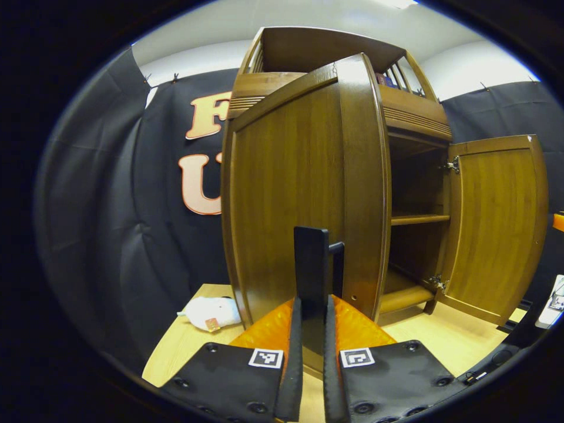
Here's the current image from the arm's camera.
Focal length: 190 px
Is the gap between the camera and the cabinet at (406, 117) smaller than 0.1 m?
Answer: no
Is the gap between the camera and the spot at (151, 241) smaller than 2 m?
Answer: yes
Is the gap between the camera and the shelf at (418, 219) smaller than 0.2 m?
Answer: no
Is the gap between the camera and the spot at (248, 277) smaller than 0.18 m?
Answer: no
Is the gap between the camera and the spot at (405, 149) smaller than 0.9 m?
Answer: yes
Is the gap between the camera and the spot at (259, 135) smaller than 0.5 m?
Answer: yes
